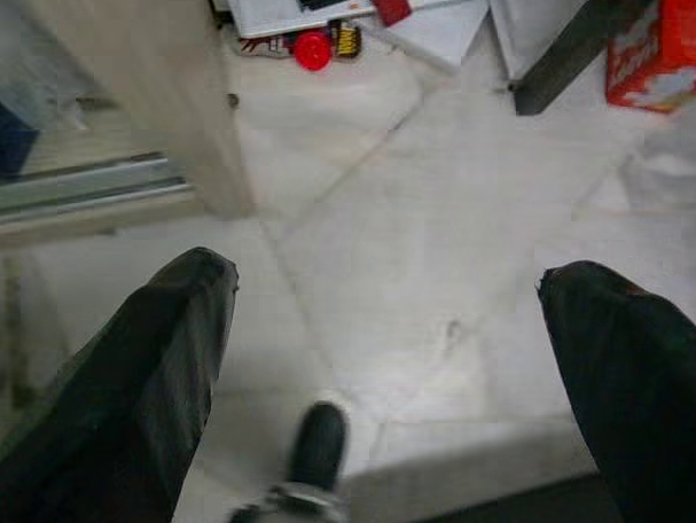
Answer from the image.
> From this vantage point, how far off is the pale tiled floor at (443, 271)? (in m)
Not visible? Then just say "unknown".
0.690
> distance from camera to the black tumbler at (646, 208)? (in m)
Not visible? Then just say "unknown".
unknown
